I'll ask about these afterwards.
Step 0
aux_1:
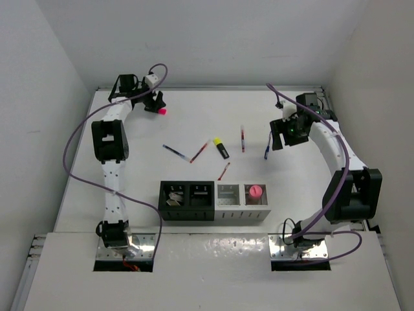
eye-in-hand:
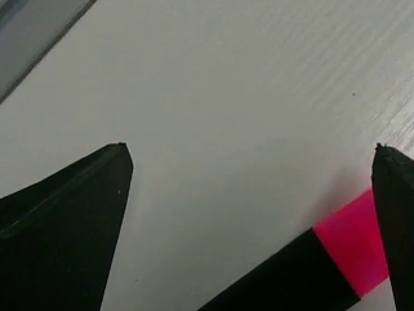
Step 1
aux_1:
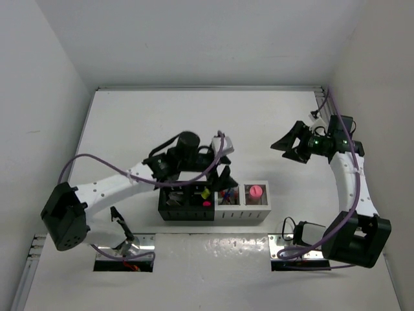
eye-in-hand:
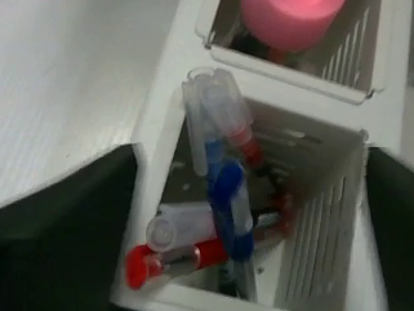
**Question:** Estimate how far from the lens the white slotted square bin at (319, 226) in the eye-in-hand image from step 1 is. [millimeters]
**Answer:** About 237 mm from the camera.

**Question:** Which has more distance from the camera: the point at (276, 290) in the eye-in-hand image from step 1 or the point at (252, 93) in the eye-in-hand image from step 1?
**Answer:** The point at (276, 290) in the eye-in-hand image from step 1, I'd say.

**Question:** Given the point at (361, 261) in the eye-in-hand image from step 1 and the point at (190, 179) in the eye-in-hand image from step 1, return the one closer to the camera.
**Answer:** The point at (361, 261) in the eye-in-hand image from step 1 is nearer the lens.

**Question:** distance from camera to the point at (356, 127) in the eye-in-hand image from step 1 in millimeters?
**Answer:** Around 206 mm.

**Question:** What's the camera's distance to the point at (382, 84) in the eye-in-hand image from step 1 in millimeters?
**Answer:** Roughly 214 mm from the viewpoint.

